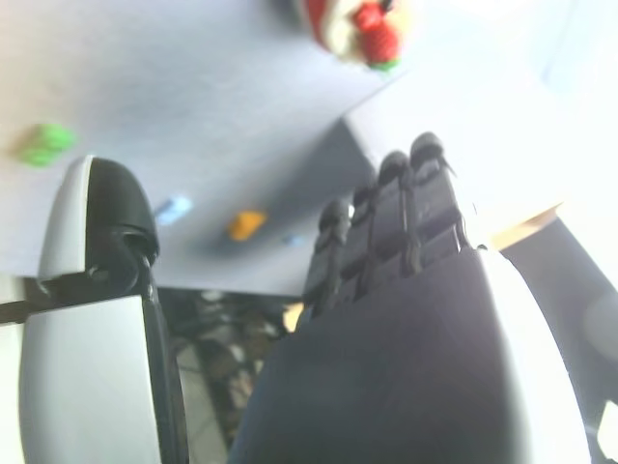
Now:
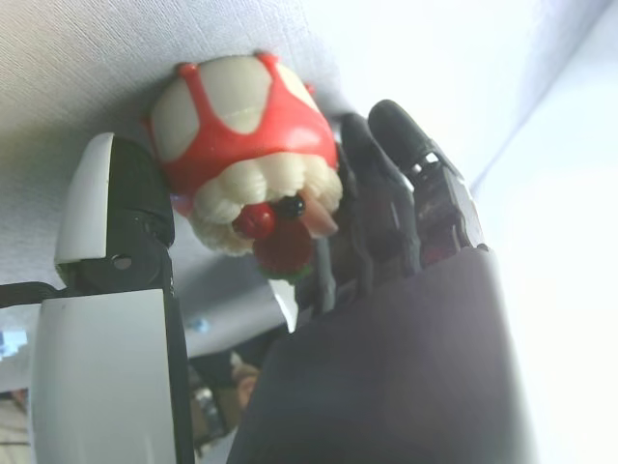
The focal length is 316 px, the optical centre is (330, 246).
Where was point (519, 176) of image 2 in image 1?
[582, 49]
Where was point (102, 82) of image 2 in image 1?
out of view
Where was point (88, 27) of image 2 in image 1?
out of view
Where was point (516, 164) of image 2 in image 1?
[578, 37]
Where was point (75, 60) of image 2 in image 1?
out of view
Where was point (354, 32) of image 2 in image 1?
out of view
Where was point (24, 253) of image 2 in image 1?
[201, 100]
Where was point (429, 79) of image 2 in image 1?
out of view
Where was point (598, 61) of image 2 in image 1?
out of view
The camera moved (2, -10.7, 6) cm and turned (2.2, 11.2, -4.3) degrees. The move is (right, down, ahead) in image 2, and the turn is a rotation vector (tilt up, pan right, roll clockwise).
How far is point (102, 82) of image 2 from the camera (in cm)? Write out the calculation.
In image 1: out of view, so can't triangulate
Estimated depth ≈ 9.4 cm
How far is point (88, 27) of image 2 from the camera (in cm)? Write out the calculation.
In image 1: out of view, so can't triangulate
Estimated depth ≈ 8.0 cm
